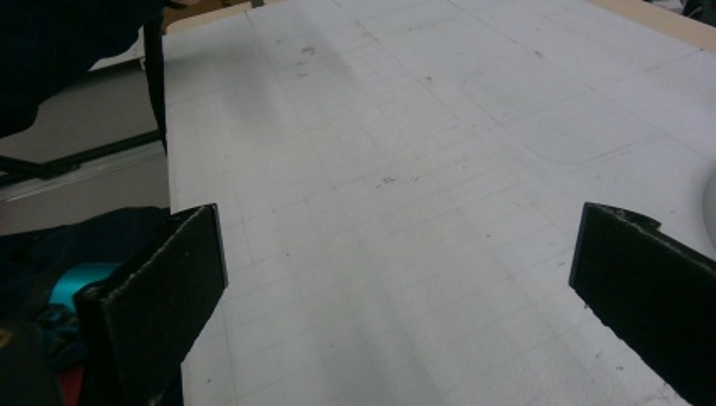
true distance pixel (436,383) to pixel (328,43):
39.1 cm
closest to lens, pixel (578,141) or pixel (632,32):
pixel (578,141)
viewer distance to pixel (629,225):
7.6 cm
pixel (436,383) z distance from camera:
18.3 cm
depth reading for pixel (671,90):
31.4 cm
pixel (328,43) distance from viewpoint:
44.2 cm
